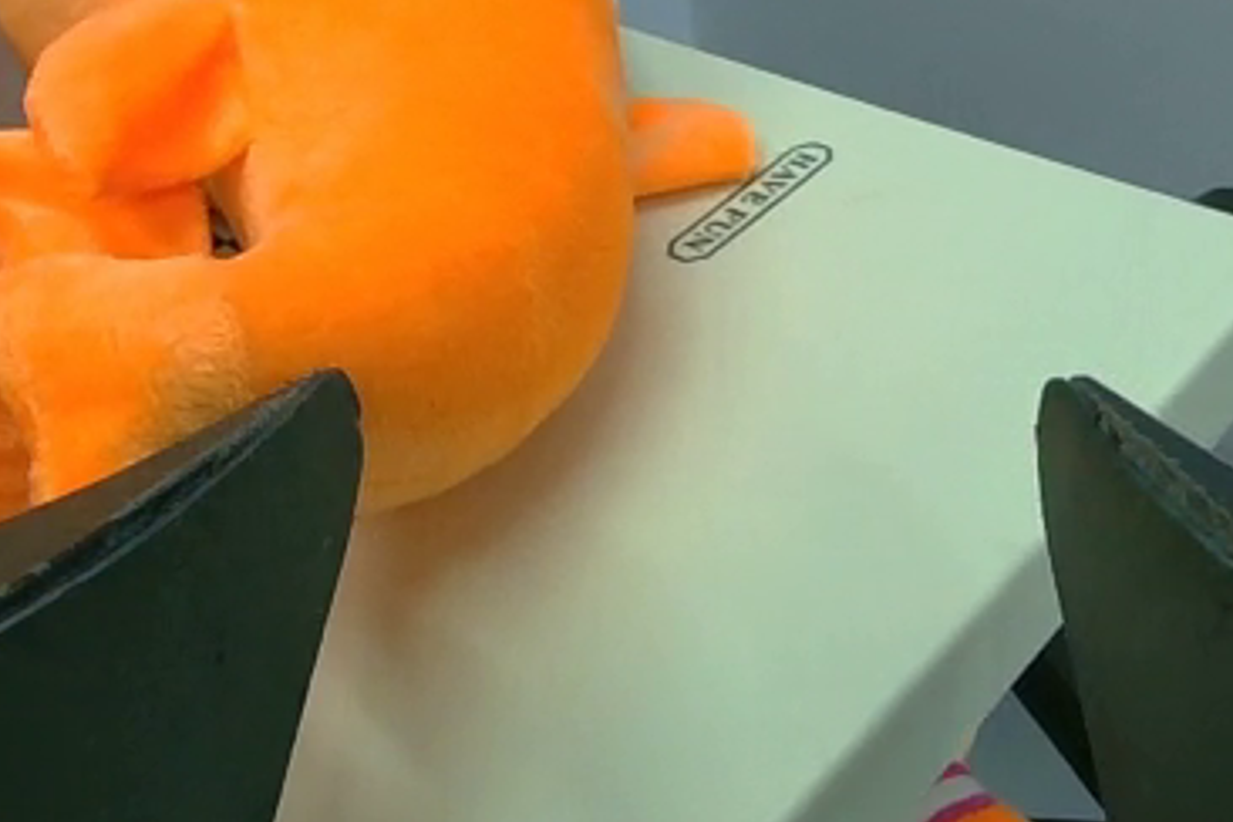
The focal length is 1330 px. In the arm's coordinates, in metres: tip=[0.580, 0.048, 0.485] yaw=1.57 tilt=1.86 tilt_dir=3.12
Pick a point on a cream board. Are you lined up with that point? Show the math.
Cream board: pixel (645, 685)
Spot straight below the gripper: (724, 596)
Gap right in the picture ≈ -0.009 m
Gap up in the picture ≈ -0.013 m
Picture right, in the arm's axes = (cos(yaw), sin(yaw)) = (cos(1.57), sin(1.57)) = (0.001, 1.000)
Picture up, in the arm's axes = (-sin(yaw), cos(yaw)) = (-1.000, 0.001)
Move = gap right * picture right + gap up * picture up = -0.009 * (0.001, 1.000) + (-0.013) * (-1.000, 0.001) = (0.013, -0.009) m
New position = tip + move = (0.580, 0.048) + (0.013, -0.009) = (0.593, 0.039) m
Distance to move = sqrt(0.013^2 + (-0.009)^2) = 0.016 m
Lined up (within 0.02 m)? 0.016 < 0.02, so yes
